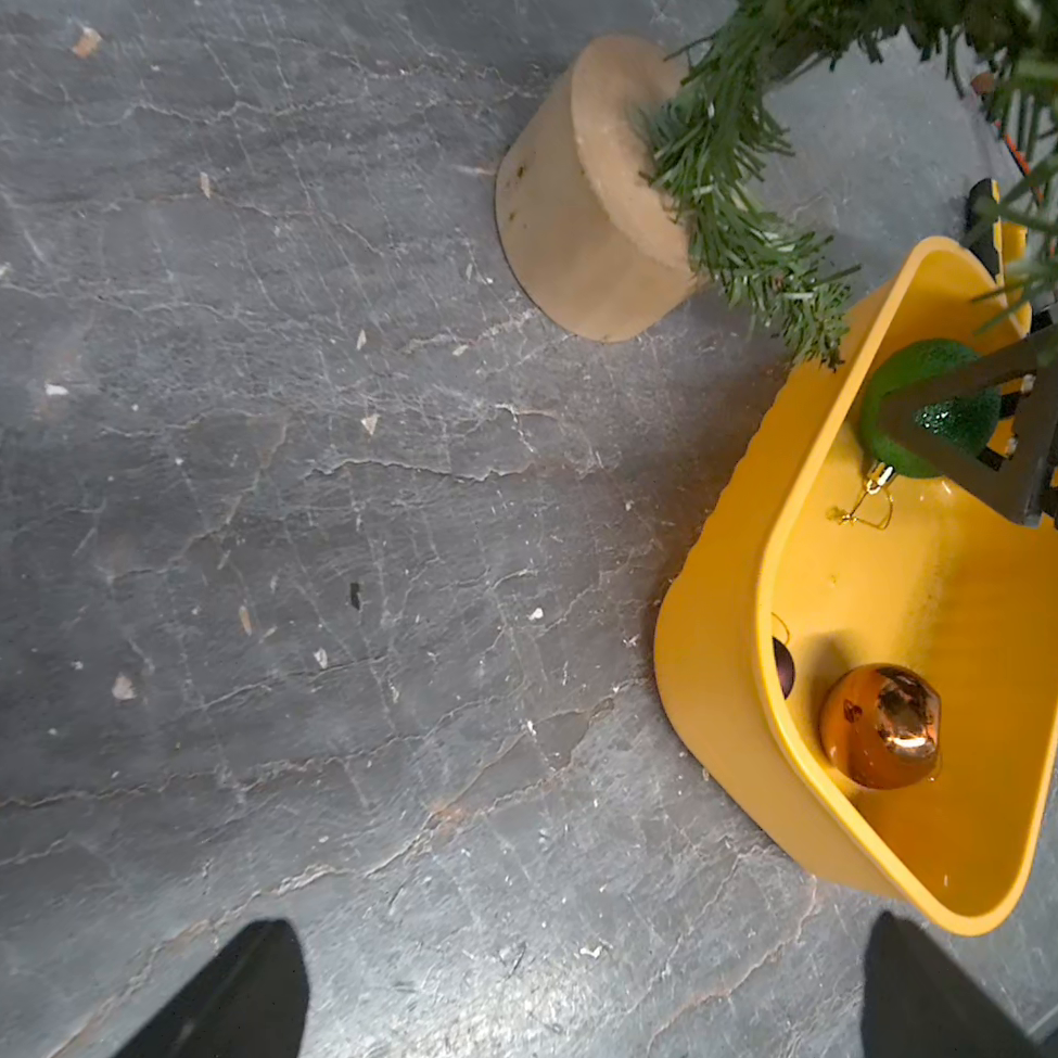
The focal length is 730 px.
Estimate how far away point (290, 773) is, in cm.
19.5
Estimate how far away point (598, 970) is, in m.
0.24
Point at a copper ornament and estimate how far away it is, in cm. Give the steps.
Location: (877, 727)
Edges: (817, 728), (940, 728)
Apparent span = 940 - 817 = 123 px
Real span ≈ 4.8 cm
Depth = focal length × real span / apparent span = 730 × 4.8 / 123 = 28.5 cm
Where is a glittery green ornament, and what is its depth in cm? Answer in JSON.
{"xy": [915, 369], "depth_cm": 32.2}
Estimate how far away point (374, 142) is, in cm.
24.7
